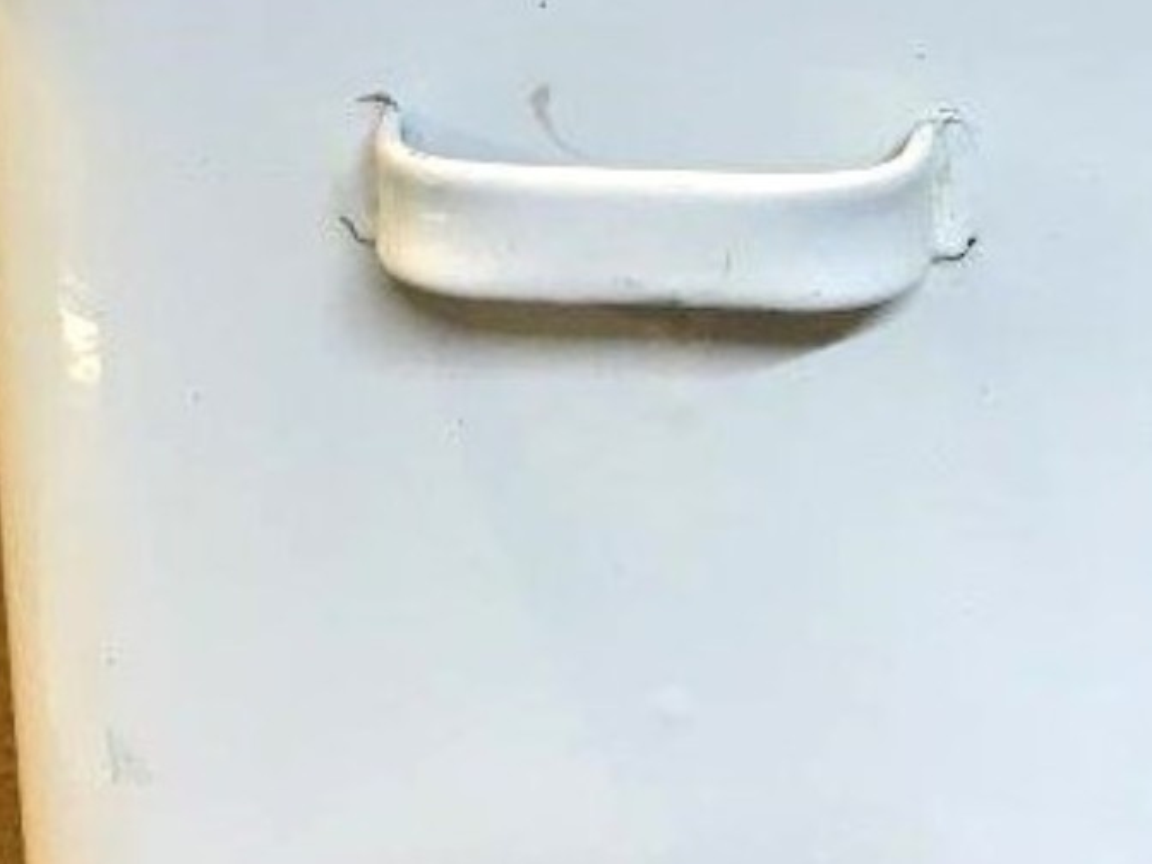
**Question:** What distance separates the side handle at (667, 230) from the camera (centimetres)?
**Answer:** 70.5 cm

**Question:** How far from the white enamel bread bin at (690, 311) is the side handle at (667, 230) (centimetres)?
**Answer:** 1.5 cm

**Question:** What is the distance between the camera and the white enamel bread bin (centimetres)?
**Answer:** 71.3 cm

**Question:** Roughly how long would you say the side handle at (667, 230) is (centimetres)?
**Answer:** 8.7 cm

